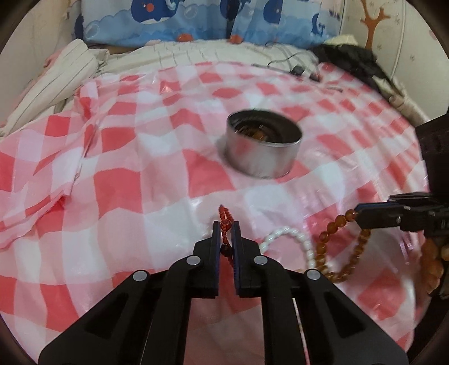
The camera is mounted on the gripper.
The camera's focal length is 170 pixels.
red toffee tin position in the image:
Not in view.
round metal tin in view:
Yes.
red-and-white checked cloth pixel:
(140, 196)
